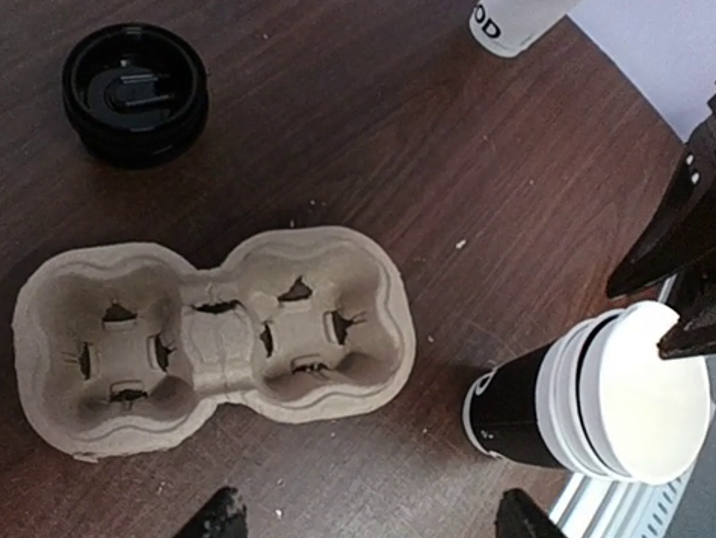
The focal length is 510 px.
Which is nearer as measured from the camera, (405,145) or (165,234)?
(165,234)

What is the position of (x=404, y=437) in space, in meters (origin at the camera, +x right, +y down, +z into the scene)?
(0.029, 0.107, 0.310)

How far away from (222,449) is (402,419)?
114mm

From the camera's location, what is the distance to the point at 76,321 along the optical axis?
0.26m

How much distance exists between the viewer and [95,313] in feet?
0.87

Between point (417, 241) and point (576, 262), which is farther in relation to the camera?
point (576, 262)

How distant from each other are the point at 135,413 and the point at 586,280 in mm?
354

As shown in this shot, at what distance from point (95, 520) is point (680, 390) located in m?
0.32

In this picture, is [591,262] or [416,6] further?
[416,6]

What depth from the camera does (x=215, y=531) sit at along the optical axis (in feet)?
0.25

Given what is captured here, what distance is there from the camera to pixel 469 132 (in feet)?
1.33

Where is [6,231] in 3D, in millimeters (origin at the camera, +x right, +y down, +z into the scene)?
(-219, -21, 265)

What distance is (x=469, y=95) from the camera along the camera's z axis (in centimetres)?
42.2

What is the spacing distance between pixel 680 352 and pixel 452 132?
27.1 cm

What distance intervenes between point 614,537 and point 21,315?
1.424 feet

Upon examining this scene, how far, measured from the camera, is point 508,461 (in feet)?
1.08

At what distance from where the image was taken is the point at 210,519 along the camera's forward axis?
0.08 m

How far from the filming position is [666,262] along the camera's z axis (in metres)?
0.16

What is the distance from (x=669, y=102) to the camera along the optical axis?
562 mm

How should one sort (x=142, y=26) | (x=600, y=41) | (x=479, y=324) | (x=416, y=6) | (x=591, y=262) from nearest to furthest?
(x=142, y=26), (x=479, y=324), (x=591, y=262), (x=416, y=6), (x=600, y=41)

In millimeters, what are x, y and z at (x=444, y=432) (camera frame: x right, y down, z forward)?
(57, 108, 320)

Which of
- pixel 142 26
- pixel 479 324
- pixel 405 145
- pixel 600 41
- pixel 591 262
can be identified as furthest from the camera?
pixel 600 41

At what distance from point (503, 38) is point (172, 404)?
0.41 m
